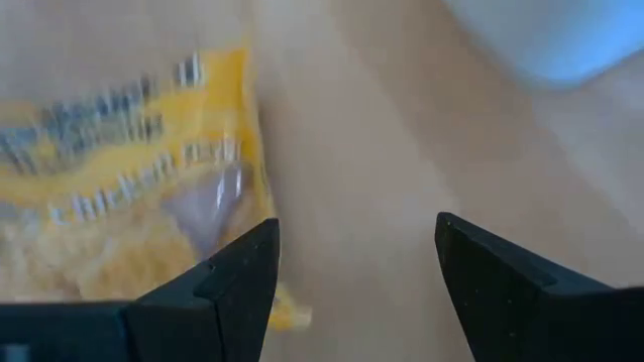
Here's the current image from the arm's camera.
Is the spot at (97, 153) nearer than 70 millimetres to the camera or not?
A: No
B: Yes
-> A
is the packet @ (131, 191) more distant from the lens than the spot at (149, 50)
A: No
B: Yes
-> A
Between the spot at (468, 106) and the spot at (162, 58), which is at greater depth?
A: the spot at (162, 58)
B: the spot at (468, 106)
-> A
What's the spatial distance between the packet @ (131, 191) and the spot at (468, 106)?
A: 240 millimetres
B: 158 millimetres
-> B
Quick one: the spot at (578, 238) or the spot at (483, 55), which is farther out from the camera?
A: the spot at (578, 238)
B: the spot at (483, 55)
-> B
